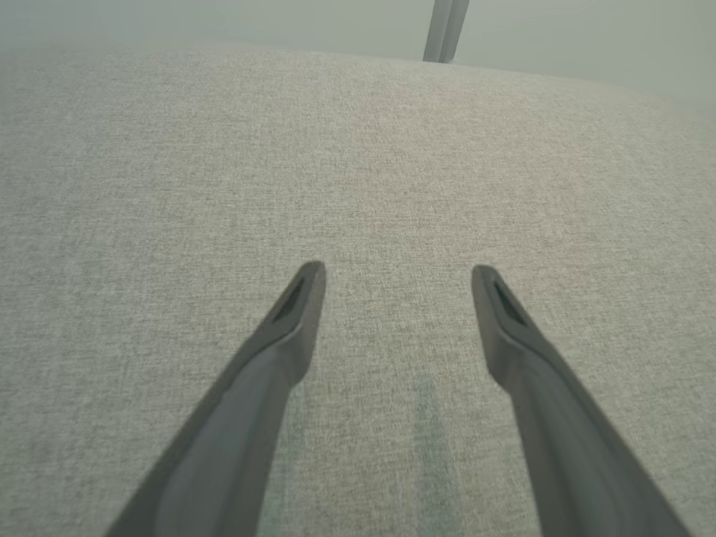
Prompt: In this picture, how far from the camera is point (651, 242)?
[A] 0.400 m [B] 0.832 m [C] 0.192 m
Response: C

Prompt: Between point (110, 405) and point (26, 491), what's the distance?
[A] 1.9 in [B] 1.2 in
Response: B

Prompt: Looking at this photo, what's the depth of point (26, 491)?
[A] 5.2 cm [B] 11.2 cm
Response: B

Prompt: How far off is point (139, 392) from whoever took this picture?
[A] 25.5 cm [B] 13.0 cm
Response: B

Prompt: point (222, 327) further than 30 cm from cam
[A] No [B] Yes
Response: A

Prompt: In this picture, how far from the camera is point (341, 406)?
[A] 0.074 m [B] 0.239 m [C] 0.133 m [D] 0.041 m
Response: C

